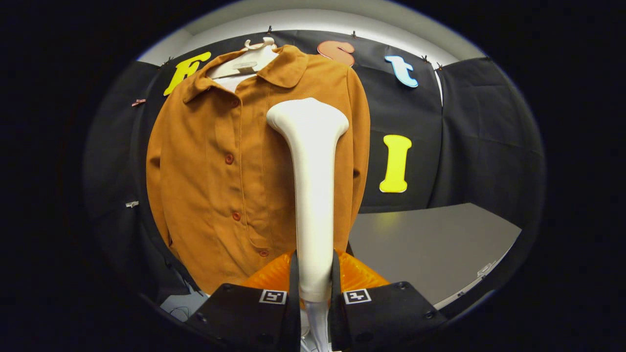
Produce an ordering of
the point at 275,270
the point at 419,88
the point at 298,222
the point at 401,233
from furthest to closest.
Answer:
the point at 419,88 → the point at 401,233 → the point at 298,222 → the point at 275,270

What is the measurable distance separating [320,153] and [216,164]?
0.554 feet

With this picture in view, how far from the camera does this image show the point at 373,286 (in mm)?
73

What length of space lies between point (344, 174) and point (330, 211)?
102 millimetres

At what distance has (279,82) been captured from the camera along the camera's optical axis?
0.189 metres

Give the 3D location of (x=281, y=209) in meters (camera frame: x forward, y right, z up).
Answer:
(0.221, -0.050, -0.043)

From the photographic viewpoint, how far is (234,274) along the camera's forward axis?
0.759 ft

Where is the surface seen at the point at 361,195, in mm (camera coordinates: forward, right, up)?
(247, 71, -24)

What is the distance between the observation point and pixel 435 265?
160 millimetres

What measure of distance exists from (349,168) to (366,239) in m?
0.153

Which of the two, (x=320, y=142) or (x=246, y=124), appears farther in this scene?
(x=246, y=124)

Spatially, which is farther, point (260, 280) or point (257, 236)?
point (257, 236)

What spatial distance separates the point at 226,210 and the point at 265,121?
6.45 inches

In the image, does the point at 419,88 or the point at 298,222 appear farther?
the point at 419,88

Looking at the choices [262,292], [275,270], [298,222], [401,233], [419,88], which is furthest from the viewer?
[419,88]

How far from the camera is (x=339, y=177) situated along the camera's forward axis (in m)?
0.217

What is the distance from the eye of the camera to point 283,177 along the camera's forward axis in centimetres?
21.6

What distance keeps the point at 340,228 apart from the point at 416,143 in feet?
2.440

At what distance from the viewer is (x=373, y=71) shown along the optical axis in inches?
22.47

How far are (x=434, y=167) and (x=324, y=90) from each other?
86.0cm

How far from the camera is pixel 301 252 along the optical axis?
0.116 m

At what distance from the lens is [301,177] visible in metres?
0.128

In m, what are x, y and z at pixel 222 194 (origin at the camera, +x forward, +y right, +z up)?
(0.211, -0.142, -0.020)
